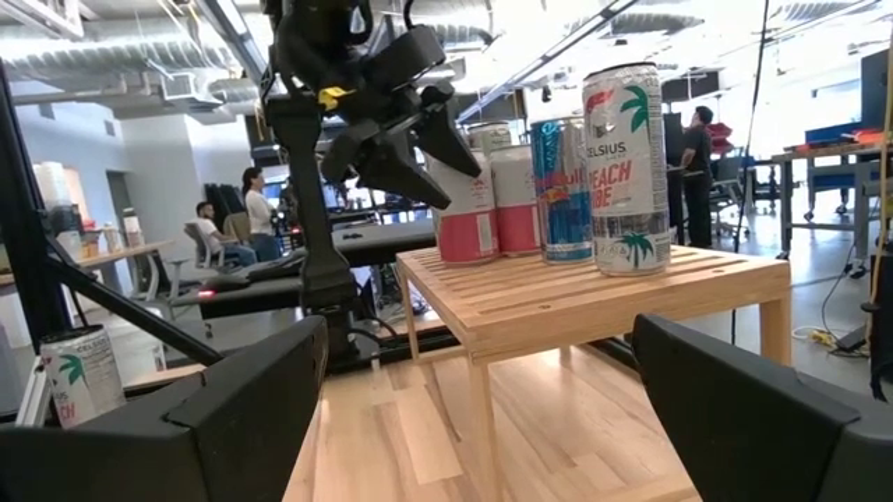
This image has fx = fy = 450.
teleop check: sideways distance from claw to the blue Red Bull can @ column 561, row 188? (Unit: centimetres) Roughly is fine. 10 cm to the right
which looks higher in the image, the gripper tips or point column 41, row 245 point column 41, row 245
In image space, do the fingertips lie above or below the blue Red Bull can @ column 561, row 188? below
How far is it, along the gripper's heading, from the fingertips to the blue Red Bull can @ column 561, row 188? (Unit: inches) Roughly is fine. 12 in
